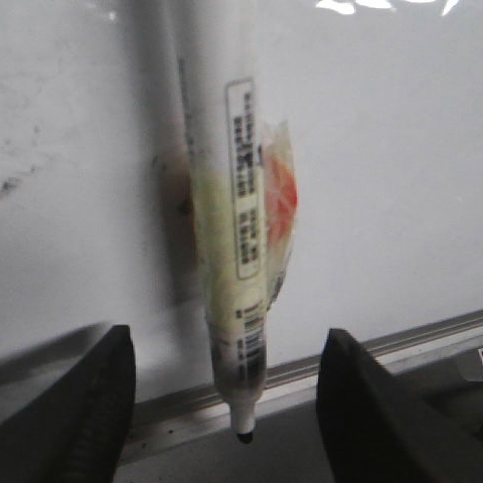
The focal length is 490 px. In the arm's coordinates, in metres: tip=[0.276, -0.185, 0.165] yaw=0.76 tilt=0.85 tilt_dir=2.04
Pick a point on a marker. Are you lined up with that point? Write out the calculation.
Marker: pixel (243, 281)
Where the gripper would land if lowered straight down: (230, 362)
Gap right in the picture ≈ -0.003 m
Gap up in the picture ≈ 0.014 m
Picture right, in the arm's axes = (cos(yaw), sin(yaw)) = (cos(0.76), sin(0.76)) = (0.725, 0.689)
Picture up, in the arm's axes = (-sin(yaw), cos(yaw)) = (-0.689, 0.725)
Move = gap right × picture right + gap up × picture up = -0.003 × (0.725, 0.689) + 0.014 × (-0.689, 0.725) = (-0.012, 0.008) m
Goal = tip + move = (0.276, -0.185) + (-0.012, 0.008) = (0.264, -0.177) m
Distance to move = √((-0.012)² + 0.008²) = 0.014 m
Lined up (within 0.02 m)? 0.014 < 0.02, so yes
